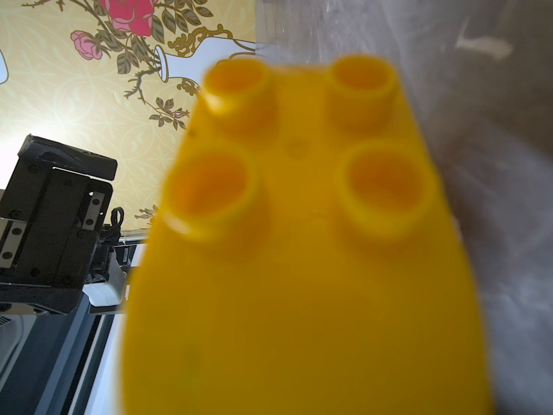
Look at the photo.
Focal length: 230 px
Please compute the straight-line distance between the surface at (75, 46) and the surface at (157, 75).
148mm
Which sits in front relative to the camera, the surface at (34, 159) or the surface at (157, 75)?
The surface at (34, 159)
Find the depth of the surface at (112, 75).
549mm
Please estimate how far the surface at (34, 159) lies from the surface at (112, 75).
432mm
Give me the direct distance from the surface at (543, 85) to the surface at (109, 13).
661mm
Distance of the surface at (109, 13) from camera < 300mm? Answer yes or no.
No
